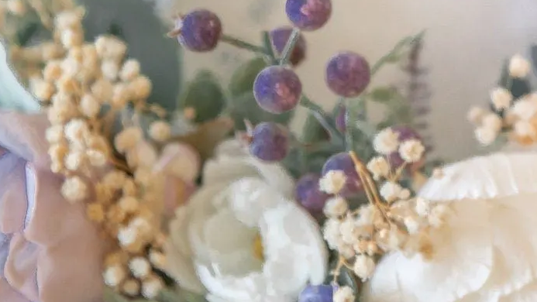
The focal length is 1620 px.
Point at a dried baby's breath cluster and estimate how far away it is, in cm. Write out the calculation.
Pixel: (105, 150)
Edges: (70, 11), (147, 297)
Size in pixels = √((147 − 70)² + (297 − 11)²) = 296 px
Real size ≈ 6.2 cm
Distance = focal length × real size ÷ size in pixels = 1620 × 6.2 ÷ 296 = 33.9 cm
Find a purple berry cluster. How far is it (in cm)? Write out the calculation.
Pixel: (286, 79)
Edges: (208, 9), (349, 193)
Size in pixels = √((349 − 208)² + (193 − 9)²) = 232 px
Real size ≈ 4.8 cm
Distance = focal length × real size ÷ size in pixels = 1620 × 4.8 ÷ 232 = 33.5 cm
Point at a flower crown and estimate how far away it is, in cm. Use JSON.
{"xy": [342, 190], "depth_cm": 33.0}
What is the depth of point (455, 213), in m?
0.325
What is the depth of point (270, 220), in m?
0.332
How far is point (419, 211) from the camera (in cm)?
31.6
